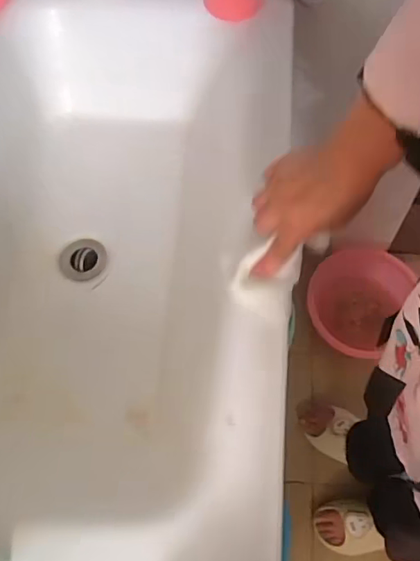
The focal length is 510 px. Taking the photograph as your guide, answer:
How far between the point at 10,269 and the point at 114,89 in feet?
0.962

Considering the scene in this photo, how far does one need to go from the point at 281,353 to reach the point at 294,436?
771 mm

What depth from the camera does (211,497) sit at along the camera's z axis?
423 millimetres

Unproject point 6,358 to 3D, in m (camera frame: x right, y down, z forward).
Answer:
(-0.221, 0.088, 0.581)

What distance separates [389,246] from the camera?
1.276 meters

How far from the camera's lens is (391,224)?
1.257m

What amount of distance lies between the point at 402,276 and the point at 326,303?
0.211m

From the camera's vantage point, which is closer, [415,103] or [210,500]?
[415,103]

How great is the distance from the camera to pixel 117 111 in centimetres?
75.1

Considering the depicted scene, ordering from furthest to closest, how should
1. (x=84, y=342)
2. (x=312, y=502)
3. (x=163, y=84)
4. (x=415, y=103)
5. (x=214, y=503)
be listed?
1. (x=312, y=502)
2. (x=163, y=84)
3. (x=84, y=342)
4. (x=214, y=503)
5. (x=415, y=103)

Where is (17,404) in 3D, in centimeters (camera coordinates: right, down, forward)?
(-20.2, 13.4, 55.9)

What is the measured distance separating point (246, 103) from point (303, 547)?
0.875m

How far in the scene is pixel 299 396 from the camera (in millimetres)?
1210

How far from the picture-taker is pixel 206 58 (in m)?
0.696

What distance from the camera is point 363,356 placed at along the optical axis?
1.155 meters

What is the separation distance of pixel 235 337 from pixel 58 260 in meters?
0.301

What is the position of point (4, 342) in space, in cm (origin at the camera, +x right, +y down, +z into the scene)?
(-22.5, 7.1, 58.7)

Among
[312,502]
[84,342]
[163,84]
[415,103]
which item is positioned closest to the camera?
[415,103]

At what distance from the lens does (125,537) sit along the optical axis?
0.405 metres

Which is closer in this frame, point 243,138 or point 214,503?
point 214,503

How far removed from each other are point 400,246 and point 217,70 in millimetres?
763

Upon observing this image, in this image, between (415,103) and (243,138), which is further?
(243,138)

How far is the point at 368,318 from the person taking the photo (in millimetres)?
1267
